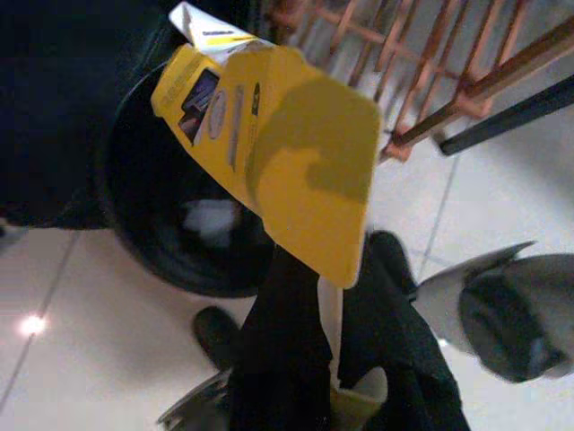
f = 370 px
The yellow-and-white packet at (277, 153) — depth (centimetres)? 8.1 cm
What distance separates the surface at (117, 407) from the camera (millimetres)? 557 mm
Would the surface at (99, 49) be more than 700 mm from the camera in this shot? nope
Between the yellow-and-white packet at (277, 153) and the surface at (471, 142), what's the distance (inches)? 23.5 in
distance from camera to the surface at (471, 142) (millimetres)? 586 mm
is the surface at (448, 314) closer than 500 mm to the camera yep
